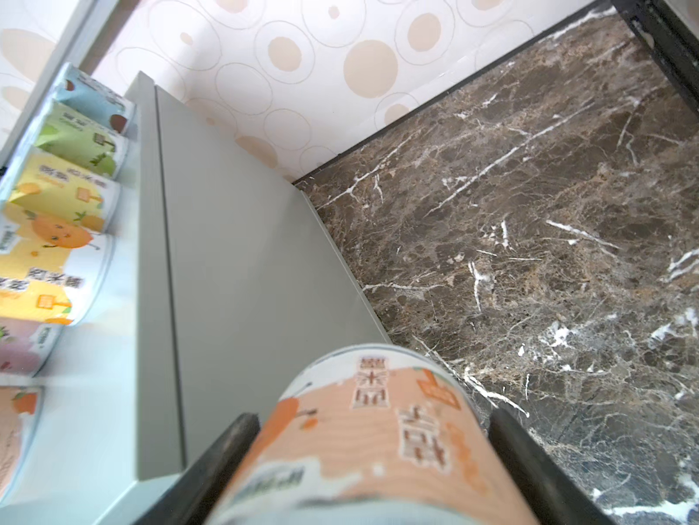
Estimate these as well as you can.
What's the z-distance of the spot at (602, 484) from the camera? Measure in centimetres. 27.6 centimetres
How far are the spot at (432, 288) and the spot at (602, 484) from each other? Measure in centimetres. 27.4 centimetres
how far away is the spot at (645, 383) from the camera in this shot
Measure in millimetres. 276 millimetres
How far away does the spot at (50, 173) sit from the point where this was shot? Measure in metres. 0.264 metres
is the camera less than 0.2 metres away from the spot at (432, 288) nope
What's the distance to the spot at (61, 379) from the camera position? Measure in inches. 9.1 inches
